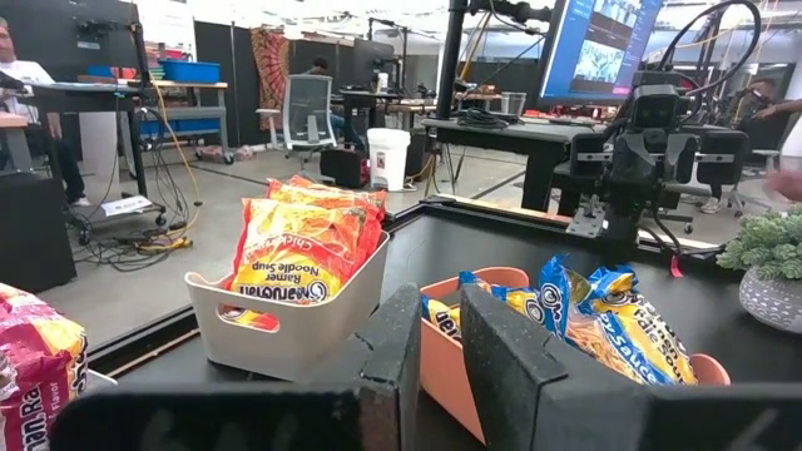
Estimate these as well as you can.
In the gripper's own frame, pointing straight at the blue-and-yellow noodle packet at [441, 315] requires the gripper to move down.
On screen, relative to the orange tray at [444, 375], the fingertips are higher.
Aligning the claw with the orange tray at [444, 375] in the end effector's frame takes 1.9 centimeters right and 15.3 centimeters down.
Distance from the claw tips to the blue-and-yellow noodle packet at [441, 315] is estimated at 21.3 centimeters.
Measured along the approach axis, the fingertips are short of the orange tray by 15.4 centimeters.
